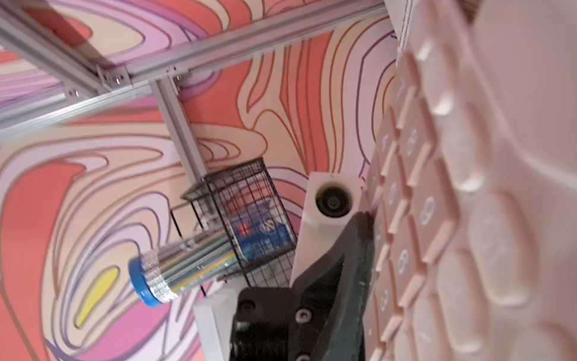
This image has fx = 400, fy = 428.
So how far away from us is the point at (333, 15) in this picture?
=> ~0.687 metres
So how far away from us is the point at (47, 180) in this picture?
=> ~0.704 metres
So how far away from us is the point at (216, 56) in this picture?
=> ~0.689 metres
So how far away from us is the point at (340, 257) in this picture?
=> ~0.153 metres
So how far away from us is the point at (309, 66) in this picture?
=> ~0.705 metres
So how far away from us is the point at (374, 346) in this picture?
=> ~0.113 metres
